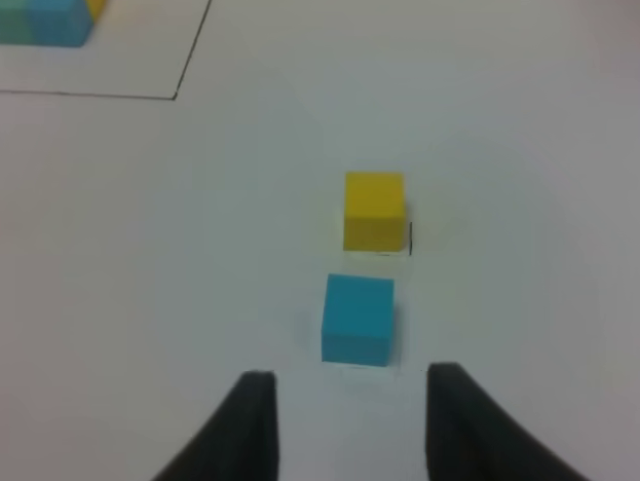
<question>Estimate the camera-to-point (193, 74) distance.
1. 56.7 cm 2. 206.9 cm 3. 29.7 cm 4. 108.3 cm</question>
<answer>1</answer>
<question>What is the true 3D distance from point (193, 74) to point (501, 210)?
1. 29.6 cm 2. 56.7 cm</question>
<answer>1</answer>
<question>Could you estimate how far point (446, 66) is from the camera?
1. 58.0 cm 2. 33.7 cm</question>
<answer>1</answer>
